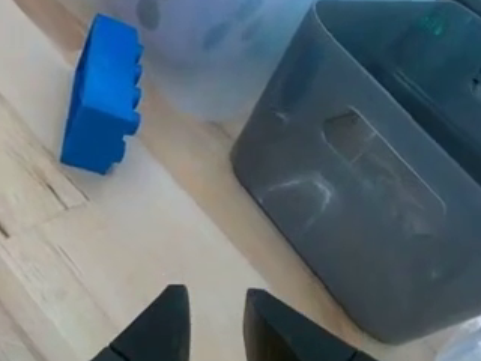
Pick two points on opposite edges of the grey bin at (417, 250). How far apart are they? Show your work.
Physical size: about 13.1 cm
Edges: (312, 9), (453, 323)
Apparent size = sqrt((453 - 312)^2 + (323 - 9)^2) = 344 px
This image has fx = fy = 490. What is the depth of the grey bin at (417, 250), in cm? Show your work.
Distance = focal length * physical size / apparent size = 490 * 13.1 / 344 = 18.7 cm
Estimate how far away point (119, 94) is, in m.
0.189
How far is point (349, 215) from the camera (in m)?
0.196
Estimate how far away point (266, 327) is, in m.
0.087
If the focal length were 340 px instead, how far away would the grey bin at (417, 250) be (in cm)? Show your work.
Distance = focal length * physical size / apparent size = 340 * 13.1 / 344 = 12.9 cm
